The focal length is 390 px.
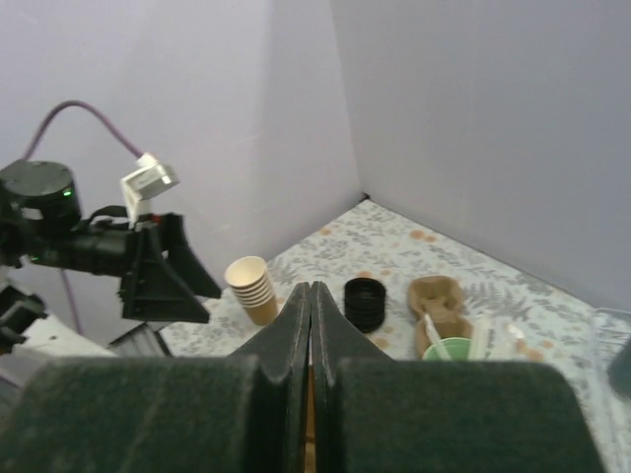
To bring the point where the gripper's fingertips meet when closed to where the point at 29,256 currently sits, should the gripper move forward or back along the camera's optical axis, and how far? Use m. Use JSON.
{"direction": "forward", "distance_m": 0.262}

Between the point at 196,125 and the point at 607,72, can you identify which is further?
the point at 196,125

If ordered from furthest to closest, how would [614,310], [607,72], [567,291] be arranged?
[567,291] > [614,310] > [607,72]

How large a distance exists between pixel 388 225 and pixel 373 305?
372mm

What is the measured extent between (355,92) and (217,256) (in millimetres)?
572

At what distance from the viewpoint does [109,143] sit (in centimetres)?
75.1

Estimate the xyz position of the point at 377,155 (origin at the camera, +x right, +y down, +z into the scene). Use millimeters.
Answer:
(174, -244, 1102)

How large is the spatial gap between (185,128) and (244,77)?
17.7cm

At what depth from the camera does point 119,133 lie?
2.474 ft

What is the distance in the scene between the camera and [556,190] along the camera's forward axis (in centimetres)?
72.9

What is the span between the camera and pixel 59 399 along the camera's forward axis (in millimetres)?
32

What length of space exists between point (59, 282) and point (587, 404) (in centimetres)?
101.5

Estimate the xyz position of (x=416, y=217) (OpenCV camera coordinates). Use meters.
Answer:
(0.284, -0.067, 1.095)

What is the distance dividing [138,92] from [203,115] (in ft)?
0.46

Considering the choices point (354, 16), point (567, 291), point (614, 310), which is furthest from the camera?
point (354, 16)

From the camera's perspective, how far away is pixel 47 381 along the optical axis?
33 millimetres

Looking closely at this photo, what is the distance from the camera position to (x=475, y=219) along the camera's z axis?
92.3 centimetres

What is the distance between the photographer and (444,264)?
93.1 centimetres

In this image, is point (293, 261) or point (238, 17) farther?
point (293, 261)

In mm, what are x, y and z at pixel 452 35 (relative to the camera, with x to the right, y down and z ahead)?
(264, -397, 744)

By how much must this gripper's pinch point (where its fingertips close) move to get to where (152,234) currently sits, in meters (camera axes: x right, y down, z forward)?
(-0.162, -0.026, 0.237)

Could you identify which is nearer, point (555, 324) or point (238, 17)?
point (555, 324)

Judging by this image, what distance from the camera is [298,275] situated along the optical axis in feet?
3.30

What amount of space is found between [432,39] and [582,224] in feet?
1.52

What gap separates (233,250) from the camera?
1.03m

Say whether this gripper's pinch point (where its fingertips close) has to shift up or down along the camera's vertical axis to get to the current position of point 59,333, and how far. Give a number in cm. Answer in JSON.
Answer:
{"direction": "down", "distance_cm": 12.9}

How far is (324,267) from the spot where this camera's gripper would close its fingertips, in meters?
0.86
